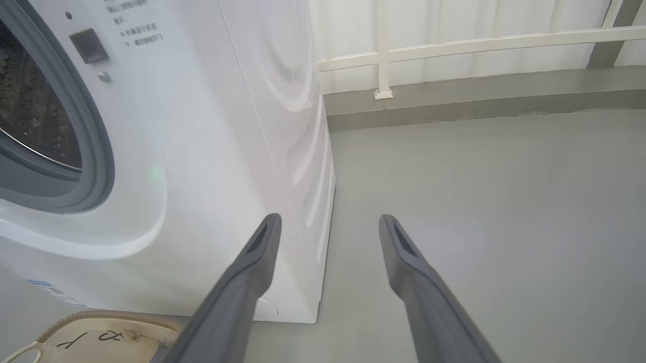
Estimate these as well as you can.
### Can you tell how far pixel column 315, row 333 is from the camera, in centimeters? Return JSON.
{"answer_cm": 41.2}

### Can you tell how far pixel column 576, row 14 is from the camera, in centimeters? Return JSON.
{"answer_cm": 73.9}

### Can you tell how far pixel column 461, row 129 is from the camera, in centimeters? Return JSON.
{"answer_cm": 81.9}

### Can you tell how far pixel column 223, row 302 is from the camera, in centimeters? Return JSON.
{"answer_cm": 6.4}

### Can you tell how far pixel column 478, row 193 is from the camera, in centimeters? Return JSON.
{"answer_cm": 59.6}

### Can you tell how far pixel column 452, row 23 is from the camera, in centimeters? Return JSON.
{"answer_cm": 80.0}

